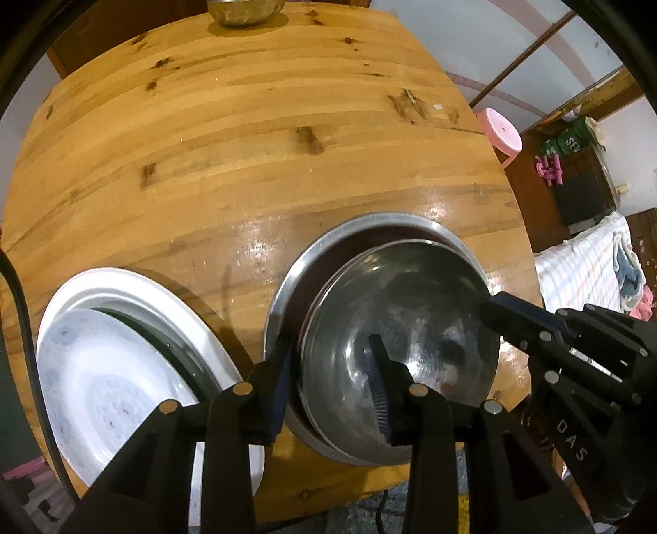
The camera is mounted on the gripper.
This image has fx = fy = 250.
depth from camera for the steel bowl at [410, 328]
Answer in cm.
~13.7 centimeters
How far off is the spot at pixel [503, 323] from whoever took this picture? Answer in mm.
~112 millimeters
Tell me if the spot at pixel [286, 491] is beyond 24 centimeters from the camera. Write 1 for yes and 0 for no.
0
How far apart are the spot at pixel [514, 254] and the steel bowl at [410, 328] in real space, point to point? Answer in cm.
~18.9 centimeters
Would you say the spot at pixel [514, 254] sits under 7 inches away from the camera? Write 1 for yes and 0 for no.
0
